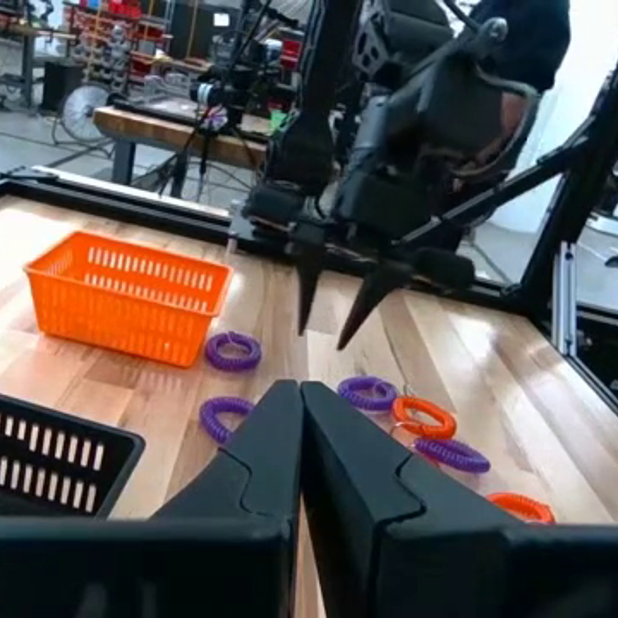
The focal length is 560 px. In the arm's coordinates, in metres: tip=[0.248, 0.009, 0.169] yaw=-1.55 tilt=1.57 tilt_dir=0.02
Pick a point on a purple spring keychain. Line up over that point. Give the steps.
Purple spring keychain: at (368, 392)
Where the gripper would land: below the image
Offset right in the image ≈ 0.120 m
Offset up in the image ≈ 0.333 m
Image right, in the arm's axes = (cos(yaw), sin(yaw)) = (cos(-1.55), sin(-1.55)) = (0.021, -1.000)
Image up, in the arm's axes = (-sin(yaw), cos(yaw)) = (1.000, 0.021)
Move = offset right × image right + offset up × image up = 0.120 × (0.021, -1.000) + 0.333 × (1.000, 0.021) = (0.336, -0.113) m
New position = tip + move = (0.248, 0.009) + (0.336, -0.113) = (0.584, -0.104) m
Distance to move = √(0.336² + (-0.113)²) = 0.354 m
Lined up before the move (within 0.02 m)? 0.354 ≥ 0.02, so no
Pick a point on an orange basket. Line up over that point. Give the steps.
Orange basket: at (127, 297)
Where the gripper would land: below the image
Offset right in the image ≈ -0.089 m
Offset up in the image ≈ 0.300 m
Image right, in the arm's axes = (cos(yaw), sin(yaw)) = (cos(-1.55), sin(-1.55)) = (0.021, -1.000)
Image up, in the arm's axes = (-sin(yaw), cos(yaw)) = (1.000, 0.021)
Move = offset right × image right + offset up × image up = -0.089 × (0.021, -1.000) + 0.300 × (1.000, 0.021) = (0.298, 0.095) m
New position = tip + move = (0.248, 0.009) + (0.298, 0.095) = (0.546, 0.104) m
Distance to move = √(0.298² + 0.095²) = 0.313 m
Lined up before the move (within 0.02 m)? 0.313 ≥ 0.02, so no
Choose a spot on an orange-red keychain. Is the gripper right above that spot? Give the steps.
Orange-red keychain: at (436, 431)
Where the gripper would land: below the image
Offset right in the image ≈ 0.157 m
Offset up in the image ≈ 0.264 m
Image right, in the arm's axes = (cos(yaw), sin(yaw)) = (cos(-1.55), sin(-1.55)) = (0.021, -1.000)
Image up, in the arm's axes = (-sin(yaw), cos(yaw)) = (1.000, 0.021)
Move = offset right × image right + offset up × image up = 0.157 × (0.021, -1.000) + 0.264 × (1.000, 0.021) = (0.267, -0.151) m
New position = tip + move = (0.248, 0.009) + (0.267, -0.151) = (0.515, -0.142) m
Distance to move = √(0.267² + (-0.151)²) = 0.307 m
Lined up (within 0.02 m)? 0.307 ≥ 0.02, so no
